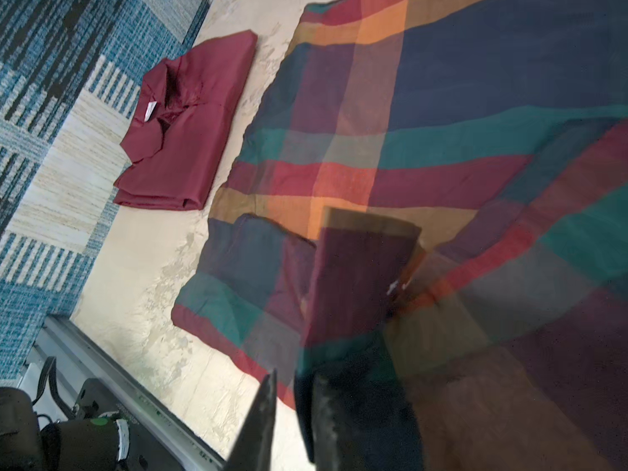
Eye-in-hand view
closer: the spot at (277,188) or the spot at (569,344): The spot at (569,344).
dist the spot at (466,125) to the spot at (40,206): 24 inches.
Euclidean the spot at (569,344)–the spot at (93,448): 14 inches.
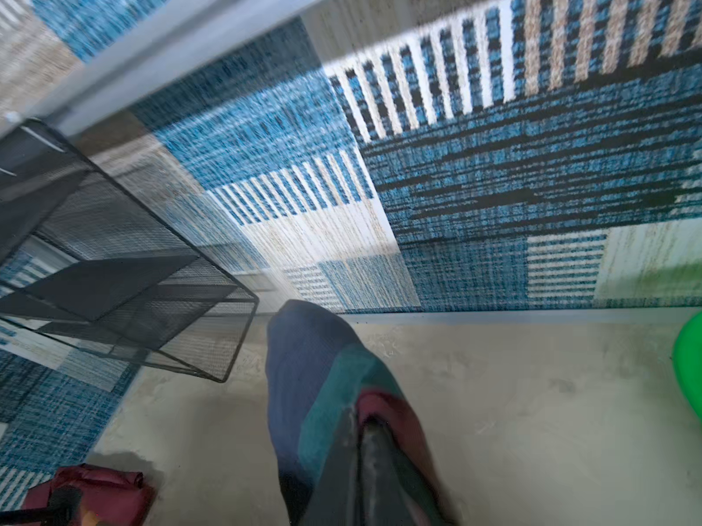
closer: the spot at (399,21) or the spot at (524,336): The spot at (399,21).
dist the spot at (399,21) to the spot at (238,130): 7 inches.
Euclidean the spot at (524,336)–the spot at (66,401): 32 inches.
